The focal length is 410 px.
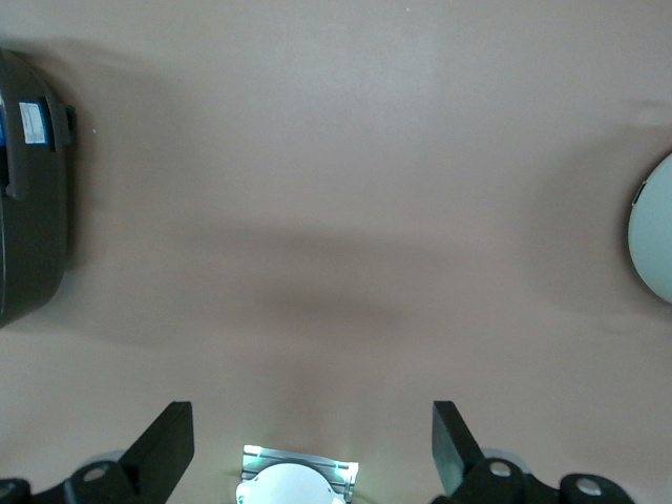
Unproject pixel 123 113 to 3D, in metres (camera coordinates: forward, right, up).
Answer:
(0.538, -0.288, 0.190)

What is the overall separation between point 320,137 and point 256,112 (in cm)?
8.9

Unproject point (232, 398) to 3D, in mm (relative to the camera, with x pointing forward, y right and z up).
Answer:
(656, -173, -230)

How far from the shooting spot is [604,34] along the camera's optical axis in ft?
1.615

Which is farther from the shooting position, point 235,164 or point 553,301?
point 553,301

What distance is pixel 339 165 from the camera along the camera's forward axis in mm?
547

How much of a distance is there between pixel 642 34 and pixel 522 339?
0.422 meters

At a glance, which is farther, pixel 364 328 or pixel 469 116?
pixel 364 328

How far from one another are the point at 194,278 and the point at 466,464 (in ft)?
1.800

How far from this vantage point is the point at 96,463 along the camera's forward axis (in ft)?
0.354

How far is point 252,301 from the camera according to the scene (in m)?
0.608

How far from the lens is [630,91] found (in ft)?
1.669

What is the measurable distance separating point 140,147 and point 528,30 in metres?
0.522

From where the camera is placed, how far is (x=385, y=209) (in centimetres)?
56.2

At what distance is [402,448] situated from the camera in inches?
26.47

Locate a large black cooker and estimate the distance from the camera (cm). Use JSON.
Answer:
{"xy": [32, 189], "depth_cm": 46.1}

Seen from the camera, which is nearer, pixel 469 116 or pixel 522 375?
pixel 469 116

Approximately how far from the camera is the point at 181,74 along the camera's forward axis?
0.522 metres
